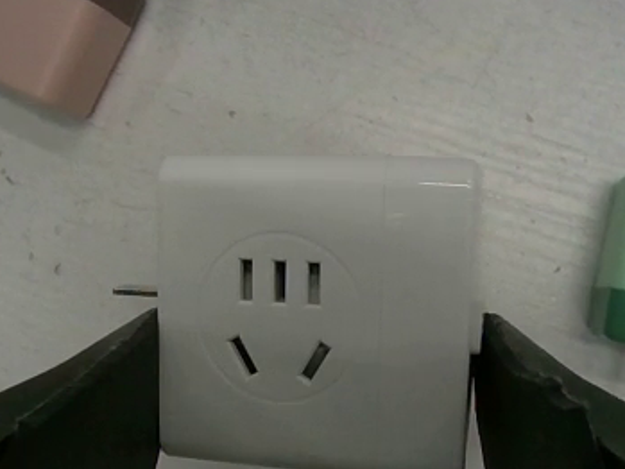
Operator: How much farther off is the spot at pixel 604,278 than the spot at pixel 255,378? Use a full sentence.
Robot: Subtracting the depth of the spot at pixel 255,378 from that of the spot at pixel 604,278 gives 51 mm.
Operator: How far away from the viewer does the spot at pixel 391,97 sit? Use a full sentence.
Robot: Measured from the camera, the spot at pixel 391,97 is 205 mm away.
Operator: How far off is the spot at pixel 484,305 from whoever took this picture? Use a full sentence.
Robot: The distance between the camera and the spot at pixel 484,305 comes out to 197 mm.
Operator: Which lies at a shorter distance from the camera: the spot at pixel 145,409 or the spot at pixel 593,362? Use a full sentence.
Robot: In the comparison between the spot at pixel 145,409 and the spot at pixel 593,362, the closer to the camera is the spot at pixel 145,409.
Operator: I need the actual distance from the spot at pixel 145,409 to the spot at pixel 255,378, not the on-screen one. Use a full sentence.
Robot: The straight-line distance between the spot at pixel 145,409 and the spot at pixel 255,378 is 21 mm.
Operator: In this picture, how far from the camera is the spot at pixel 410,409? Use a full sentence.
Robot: The depth at the spot at pixel 410,409 is 120 mm.
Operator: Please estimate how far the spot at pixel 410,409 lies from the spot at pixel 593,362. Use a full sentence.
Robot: The direct distance between the spot at pixel 410,409 and the spot at pixel 593,362 works out to 94 mm.
